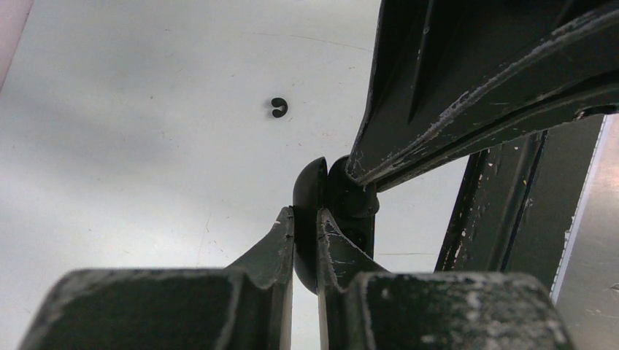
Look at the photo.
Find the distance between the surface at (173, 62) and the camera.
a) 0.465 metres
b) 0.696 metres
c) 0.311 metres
a) 0.465 metres
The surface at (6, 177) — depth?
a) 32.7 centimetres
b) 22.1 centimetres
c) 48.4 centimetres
c) 48.4 centimetres
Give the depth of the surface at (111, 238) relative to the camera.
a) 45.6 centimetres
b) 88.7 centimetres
a) 45.6 centimetres
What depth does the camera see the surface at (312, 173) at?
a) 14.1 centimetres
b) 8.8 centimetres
a) 14.1 centimetres
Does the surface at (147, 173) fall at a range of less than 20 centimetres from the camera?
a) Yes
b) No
b) No
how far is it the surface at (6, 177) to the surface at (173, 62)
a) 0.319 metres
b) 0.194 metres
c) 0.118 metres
a) 0.319 metres
